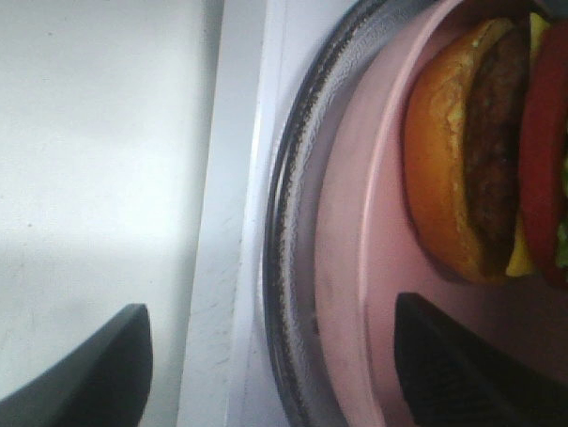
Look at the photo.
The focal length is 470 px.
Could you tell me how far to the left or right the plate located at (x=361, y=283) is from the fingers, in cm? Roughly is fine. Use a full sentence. Lining my fingers up with the plate located at (x=361, y=283) takes a sideways move of 3 cm to the right.
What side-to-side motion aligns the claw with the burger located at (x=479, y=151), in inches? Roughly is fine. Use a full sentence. Centering the tool tip on the burger located at (x=479, y=151) calls for a sideways translation of 3 in to the right.
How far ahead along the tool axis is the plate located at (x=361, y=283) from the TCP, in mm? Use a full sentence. Projected onto the approach axis, the distance from the fingertips to the plate located at (x=361, y=283) comes to 16 mm.
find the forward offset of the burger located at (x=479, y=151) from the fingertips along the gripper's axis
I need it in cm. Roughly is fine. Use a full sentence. Along the tool axis, the burger located at (x=479, y=151) sits beyond the tool tip by 6 cm.
